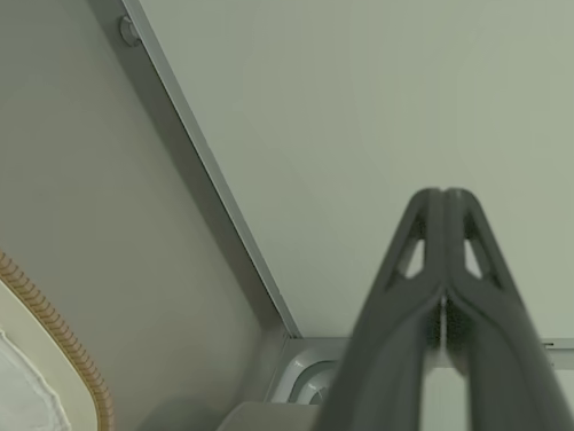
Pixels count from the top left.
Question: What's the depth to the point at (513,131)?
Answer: roughly 592 mm

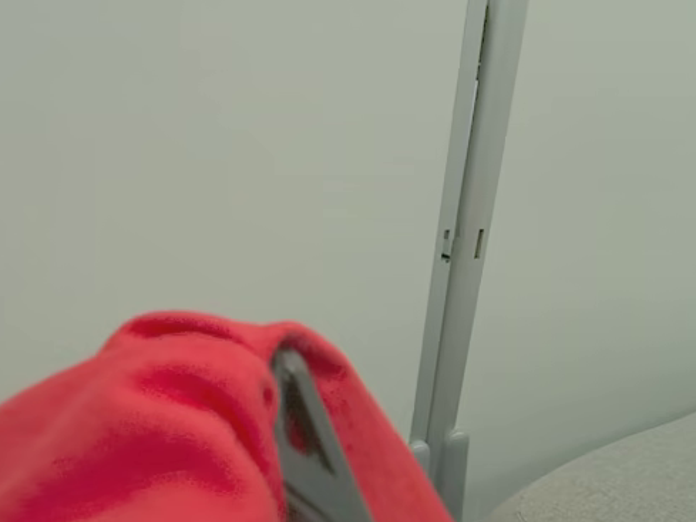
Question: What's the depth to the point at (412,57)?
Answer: roughly 713 mm

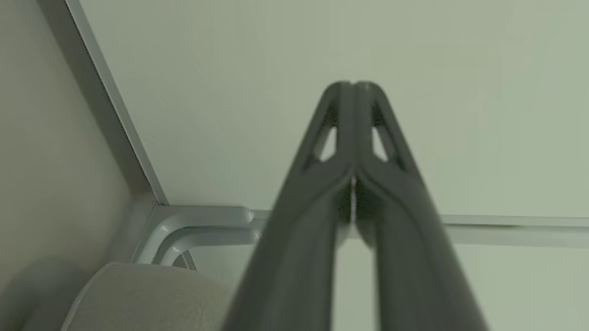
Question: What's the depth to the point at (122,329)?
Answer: roughly 649 mm

